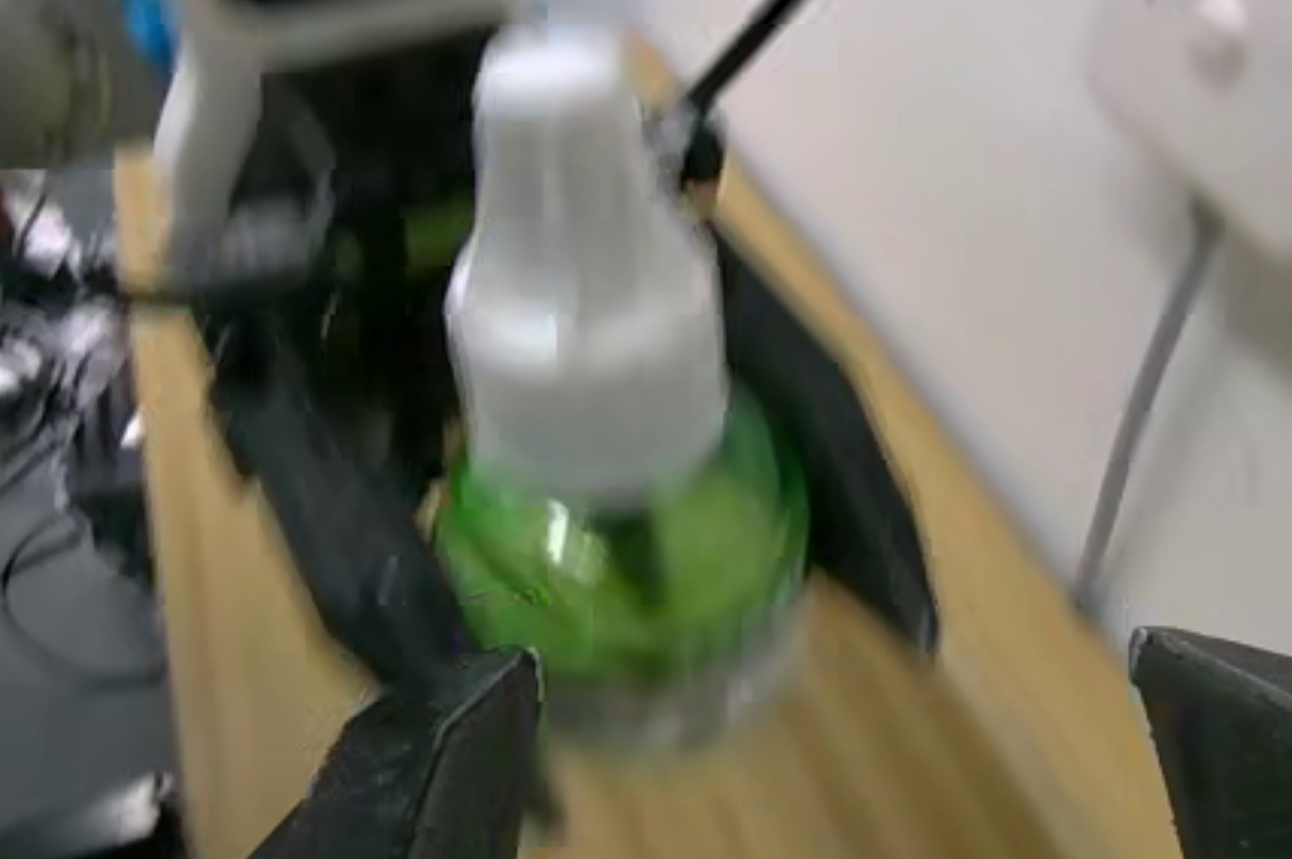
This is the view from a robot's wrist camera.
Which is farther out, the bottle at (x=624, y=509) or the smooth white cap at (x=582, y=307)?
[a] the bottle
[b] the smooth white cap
a
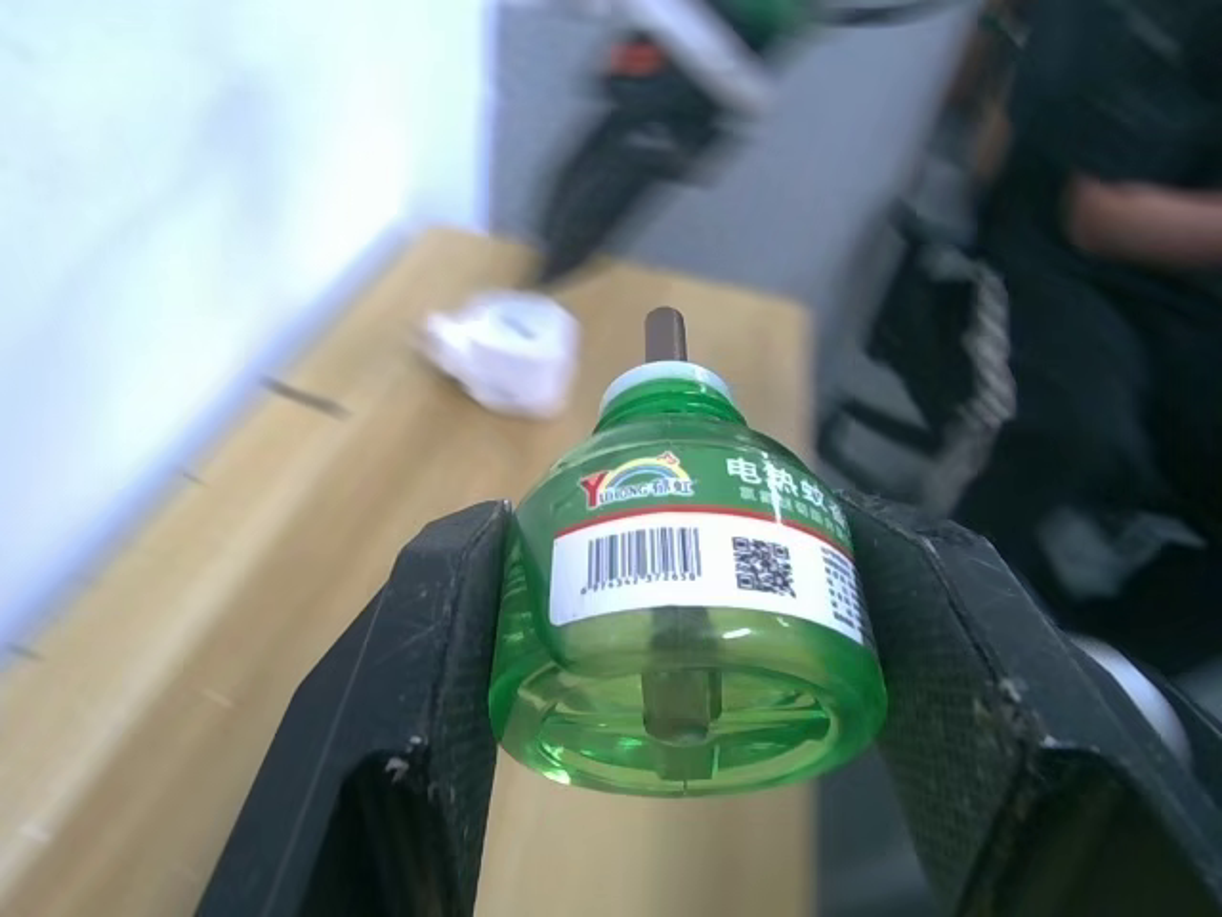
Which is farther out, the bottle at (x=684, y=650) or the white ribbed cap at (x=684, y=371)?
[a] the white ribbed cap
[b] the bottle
a
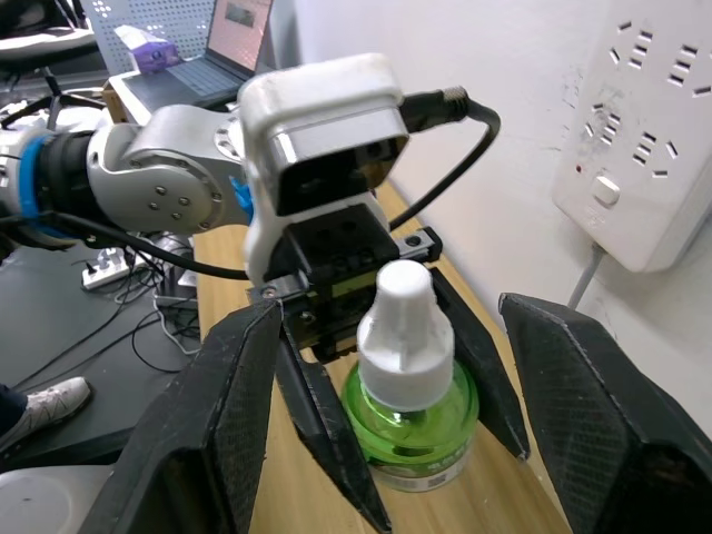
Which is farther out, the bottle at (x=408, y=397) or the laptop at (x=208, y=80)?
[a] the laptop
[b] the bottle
a
